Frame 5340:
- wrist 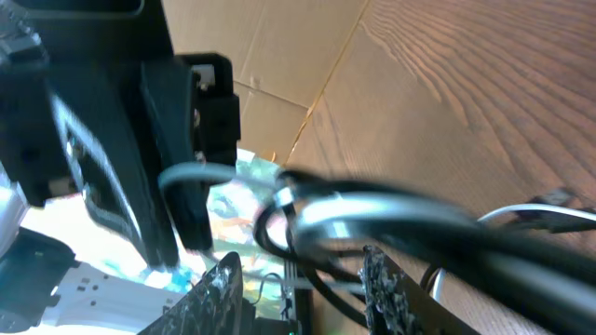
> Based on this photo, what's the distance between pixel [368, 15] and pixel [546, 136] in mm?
559 mm.
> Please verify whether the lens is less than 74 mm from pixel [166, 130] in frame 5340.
No.
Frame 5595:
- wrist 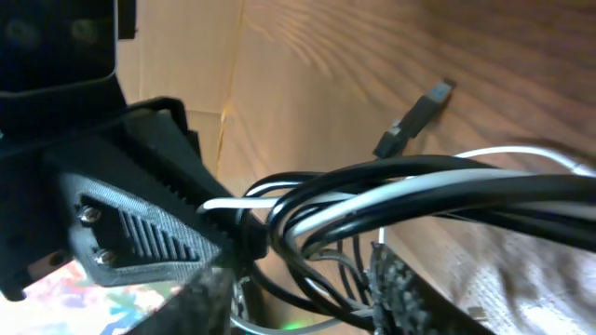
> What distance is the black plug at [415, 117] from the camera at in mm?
213 mm.
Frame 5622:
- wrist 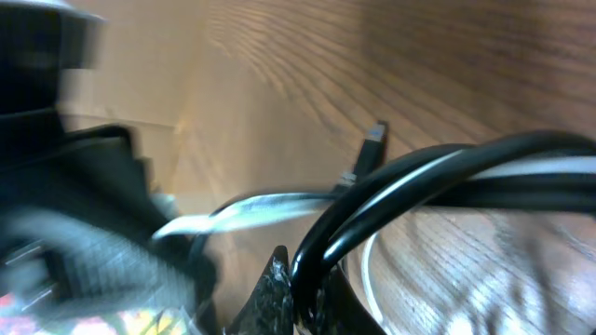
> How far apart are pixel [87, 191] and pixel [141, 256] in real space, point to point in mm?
35 mm.
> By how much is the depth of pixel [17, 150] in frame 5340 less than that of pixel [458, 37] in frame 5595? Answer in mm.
70 mm.
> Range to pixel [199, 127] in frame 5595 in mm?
861 mm.
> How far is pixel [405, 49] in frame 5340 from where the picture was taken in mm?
484 mm.
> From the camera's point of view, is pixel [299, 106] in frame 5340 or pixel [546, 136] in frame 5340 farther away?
Pixel [299, 106] in frame 5340.
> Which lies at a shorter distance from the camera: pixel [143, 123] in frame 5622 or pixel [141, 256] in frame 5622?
Pixel [141, 256] in frame 5622.
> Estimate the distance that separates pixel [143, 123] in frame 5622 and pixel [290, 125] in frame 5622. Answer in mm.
613 mm.
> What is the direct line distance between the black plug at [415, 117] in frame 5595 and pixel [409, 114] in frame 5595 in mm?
7 mm.
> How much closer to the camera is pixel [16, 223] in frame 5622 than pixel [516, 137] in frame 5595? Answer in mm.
57 mm.
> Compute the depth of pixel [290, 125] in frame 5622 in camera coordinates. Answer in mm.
325 mm.
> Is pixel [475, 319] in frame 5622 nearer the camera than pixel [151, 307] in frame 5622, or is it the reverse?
Pixel [151, 307] in frame 5622.
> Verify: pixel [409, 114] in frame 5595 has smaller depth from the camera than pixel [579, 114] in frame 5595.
No.
